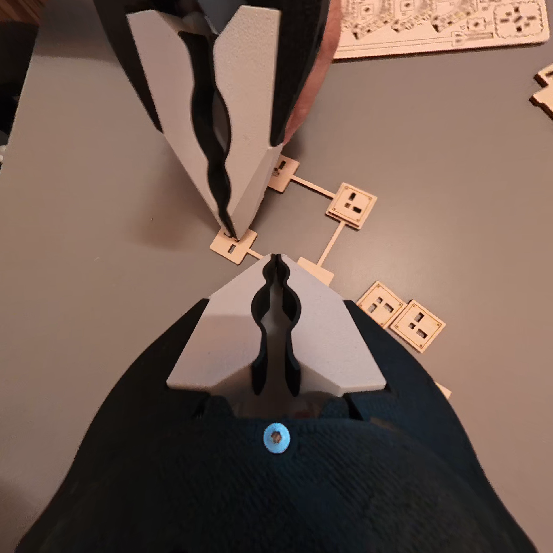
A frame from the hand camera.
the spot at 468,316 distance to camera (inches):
5.4
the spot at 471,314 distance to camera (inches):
5.4
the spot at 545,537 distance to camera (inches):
4.6
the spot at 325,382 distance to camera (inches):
2.6
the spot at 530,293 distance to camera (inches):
5.3
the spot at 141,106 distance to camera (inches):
7.6
